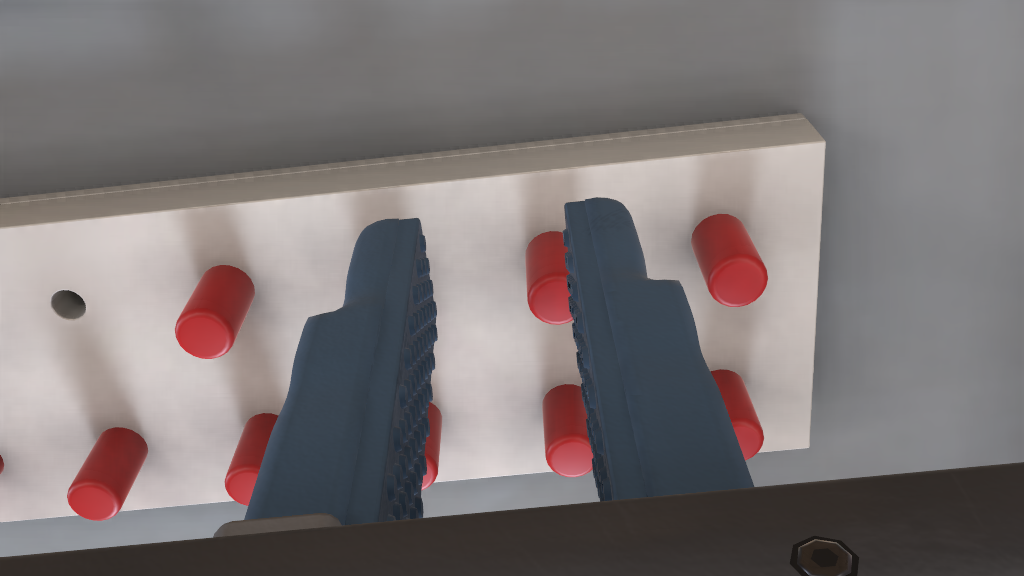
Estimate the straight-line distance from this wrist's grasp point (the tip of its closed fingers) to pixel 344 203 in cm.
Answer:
5.2

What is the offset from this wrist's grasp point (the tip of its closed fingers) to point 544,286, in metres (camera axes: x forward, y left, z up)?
(0.026, -0.009, -0.004)

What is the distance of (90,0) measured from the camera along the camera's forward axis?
19.9 centimetres

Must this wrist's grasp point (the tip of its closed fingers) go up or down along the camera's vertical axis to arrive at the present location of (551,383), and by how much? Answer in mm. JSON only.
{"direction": "down", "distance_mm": 27}

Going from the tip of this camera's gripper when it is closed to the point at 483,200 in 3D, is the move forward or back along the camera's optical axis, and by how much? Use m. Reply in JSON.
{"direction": "forward", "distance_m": 0.039}

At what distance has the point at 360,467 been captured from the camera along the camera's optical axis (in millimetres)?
105

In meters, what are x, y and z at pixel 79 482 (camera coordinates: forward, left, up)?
(0.214, 0.096, -0.043)

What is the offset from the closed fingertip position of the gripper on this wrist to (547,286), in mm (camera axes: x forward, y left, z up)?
(26, -9, -4)

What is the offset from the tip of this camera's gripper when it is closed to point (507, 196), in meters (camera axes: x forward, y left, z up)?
(0.038, -0.001, 0.015)

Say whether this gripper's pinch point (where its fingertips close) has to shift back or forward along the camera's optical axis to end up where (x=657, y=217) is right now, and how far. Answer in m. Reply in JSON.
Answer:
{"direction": "forward", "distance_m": 0.041}

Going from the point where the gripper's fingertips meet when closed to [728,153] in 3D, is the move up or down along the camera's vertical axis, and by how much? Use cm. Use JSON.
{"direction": "up", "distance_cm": 2.3}

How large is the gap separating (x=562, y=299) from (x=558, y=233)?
0.020 metres

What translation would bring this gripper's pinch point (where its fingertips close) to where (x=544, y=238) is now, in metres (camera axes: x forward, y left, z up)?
(0.040, -0.009, 0.006)

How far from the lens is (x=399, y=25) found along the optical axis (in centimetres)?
20.2

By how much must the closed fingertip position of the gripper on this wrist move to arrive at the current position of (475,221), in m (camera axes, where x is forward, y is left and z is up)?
(0.041, 0.005, 0.010)

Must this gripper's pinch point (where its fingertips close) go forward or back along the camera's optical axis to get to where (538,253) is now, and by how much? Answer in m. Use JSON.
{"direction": "forward", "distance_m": 0.036}

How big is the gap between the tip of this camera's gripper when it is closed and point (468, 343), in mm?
59

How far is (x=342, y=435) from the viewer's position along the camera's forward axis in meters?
0.108
